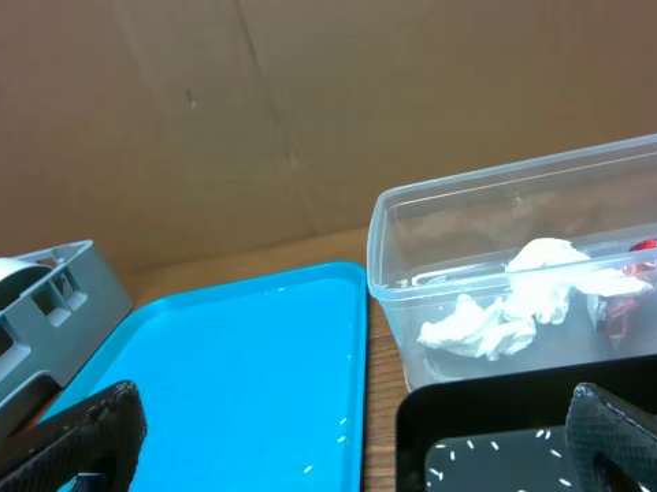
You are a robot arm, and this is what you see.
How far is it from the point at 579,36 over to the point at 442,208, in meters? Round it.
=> 0.28
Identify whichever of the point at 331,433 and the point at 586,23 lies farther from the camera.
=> point at 586,23
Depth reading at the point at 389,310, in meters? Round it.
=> 0.29
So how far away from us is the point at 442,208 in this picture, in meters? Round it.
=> 0.43
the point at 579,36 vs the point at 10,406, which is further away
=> point at 579,36
